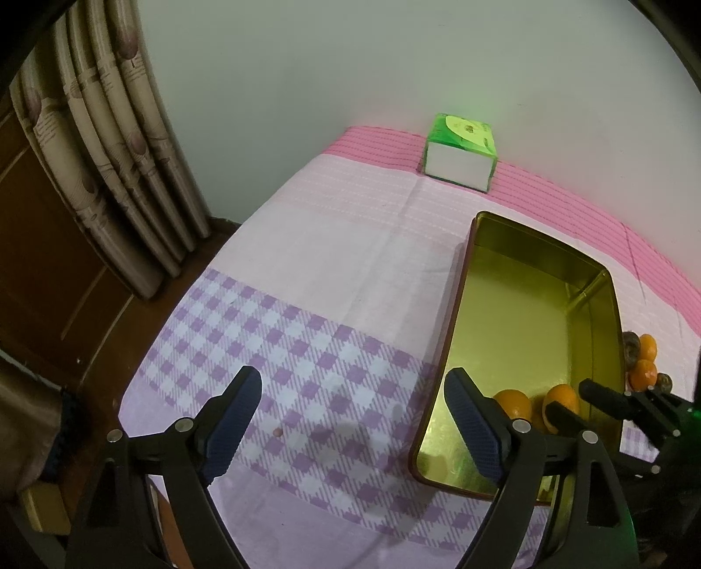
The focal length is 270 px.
Estimate the distance from the camera to pixel column 336, row 505.

Approximately 0.145 m.

What's the range from the camera to pixel column 548, row 419?

Approximately 0.143 m.

What's the z-distance of pixel column 335, row 156 from the camera?

Approximately 0.369 m.

distance pixel column 536, row 460 and pixel column 548, row 419

Approximately 0.139 m.

